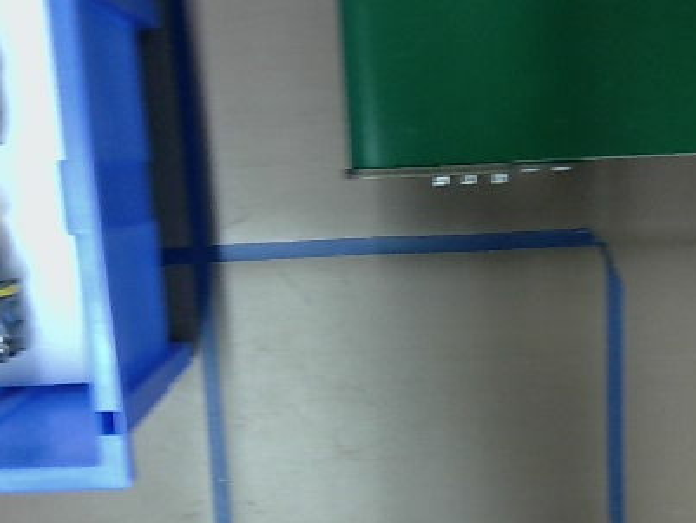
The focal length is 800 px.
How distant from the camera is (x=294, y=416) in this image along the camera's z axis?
1.580ft

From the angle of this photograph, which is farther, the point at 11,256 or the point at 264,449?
the point at 264,449

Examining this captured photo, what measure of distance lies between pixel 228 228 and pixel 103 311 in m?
0.143

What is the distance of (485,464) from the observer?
1.582 ft

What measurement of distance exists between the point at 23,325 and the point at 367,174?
0.693 feet

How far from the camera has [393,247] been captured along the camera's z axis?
18.43 inches

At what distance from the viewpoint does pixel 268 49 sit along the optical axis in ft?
1.495

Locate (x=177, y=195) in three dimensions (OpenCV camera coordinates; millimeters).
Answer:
(-98, -38, 467)

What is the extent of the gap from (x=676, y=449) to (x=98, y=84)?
382 millimetres

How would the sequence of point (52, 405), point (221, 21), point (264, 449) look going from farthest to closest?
point (264, 449) → point (221, 21) → point (52, 405)

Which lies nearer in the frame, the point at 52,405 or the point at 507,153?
the point at 507,153

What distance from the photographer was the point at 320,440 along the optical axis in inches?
19.02

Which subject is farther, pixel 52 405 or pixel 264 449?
pixel 264 449

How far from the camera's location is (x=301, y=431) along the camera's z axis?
48.3 cm

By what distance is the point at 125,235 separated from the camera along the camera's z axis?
0.406m

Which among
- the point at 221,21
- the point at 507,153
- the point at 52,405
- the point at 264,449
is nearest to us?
the point at 507,153

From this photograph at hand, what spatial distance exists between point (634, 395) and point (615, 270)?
77 mm

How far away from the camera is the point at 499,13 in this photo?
38.4cm

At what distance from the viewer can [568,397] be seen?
476 millimetres

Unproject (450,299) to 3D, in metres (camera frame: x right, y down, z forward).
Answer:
(0.060, 0.022, 0.471)

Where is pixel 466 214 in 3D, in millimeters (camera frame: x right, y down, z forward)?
(68, -27, 465)

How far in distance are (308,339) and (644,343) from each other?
0.653ft

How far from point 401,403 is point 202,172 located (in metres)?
0.179
